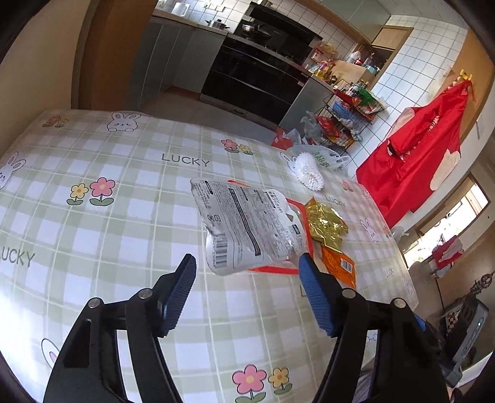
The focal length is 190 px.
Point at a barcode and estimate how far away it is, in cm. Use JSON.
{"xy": [220, 241], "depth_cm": 16.7}
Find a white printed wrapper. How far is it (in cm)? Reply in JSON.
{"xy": [253, 227], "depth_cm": 21.3}
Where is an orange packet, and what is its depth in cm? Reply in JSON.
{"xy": [339, 265], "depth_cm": 32.7}
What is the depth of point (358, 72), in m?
1.249
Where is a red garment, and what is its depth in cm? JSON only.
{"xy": [401, 181], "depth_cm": 67.7}
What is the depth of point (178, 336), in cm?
15.8
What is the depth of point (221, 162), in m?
0.378
